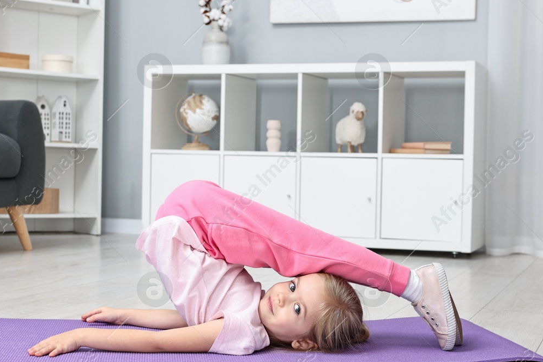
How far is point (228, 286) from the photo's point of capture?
1.42m

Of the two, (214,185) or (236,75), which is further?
(236,75)

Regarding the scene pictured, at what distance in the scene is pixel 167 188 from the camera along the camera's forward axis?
3.28m

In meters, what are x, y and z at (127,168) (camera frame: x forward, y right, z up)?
(3.81, -0.74, 0.07)

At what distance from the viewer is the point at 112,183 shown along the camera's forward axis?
384cm

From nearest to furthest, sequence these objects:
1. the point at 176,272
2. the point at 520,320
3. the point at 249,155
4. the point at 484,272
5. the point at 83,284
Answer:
the point at 176,272 → the point at 520,320 → the point at 83,284 → the point at 484,272 → the point at 249,155

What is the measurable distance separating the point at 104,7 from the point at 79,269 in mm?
1740

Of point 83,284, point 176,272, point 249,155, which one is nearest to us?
point 176,272

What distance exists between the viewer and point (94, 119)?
11.9 feet

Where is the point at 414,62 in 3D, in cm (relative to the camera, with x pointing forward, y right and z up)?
(307, 59, 49)

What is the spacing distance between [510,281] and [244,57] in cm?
177

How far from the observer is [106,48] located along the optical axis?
3.81 meters

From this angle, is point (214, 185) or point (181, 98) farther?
point (181, 98)

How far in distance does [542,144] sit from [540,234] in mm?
364

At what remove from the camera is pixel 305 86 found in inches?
122

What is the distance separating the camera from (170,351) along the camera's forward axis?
1.35m

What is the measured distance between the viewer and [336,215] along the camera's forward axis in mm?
3034

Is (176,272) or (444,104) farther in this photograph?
(444,104)

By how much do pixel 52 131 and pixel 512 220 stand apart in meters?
2.14

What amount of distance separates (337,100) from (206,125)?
0.60m

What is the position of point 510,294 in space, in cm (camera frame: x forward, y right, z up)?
(212, 68, -32)

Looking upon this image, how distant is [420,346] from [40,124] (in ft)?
6.18

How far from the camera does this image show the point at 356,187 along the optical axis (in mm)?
3005
